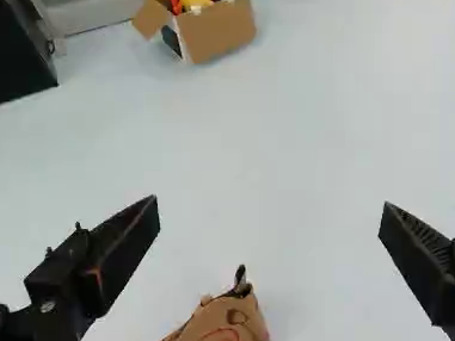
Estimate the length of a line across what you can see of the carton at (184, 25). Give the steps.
True size ≈ 60.6 cm
Edge pixels: (144, 37), (251, 6)
Size in pixels = sqrt((251 - 144)^2 + (37 - 6)^2) = 111 px
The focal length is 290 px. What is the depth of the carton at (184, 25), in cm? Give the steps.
Distance from the camera = focal length * true size / size in pixels = 290 * 60.6 / 111 = 158.3 cm
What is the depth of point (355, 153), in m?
1.261
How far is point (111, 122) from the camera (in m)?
1.371
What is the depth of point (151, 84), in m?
1.552
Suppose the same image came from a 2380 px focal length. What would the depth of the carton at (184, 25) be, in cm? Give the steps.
Distance from the camera = focal length * true size / size in pixels = 2380 * 60.6 / 111 = 1299.4 cm
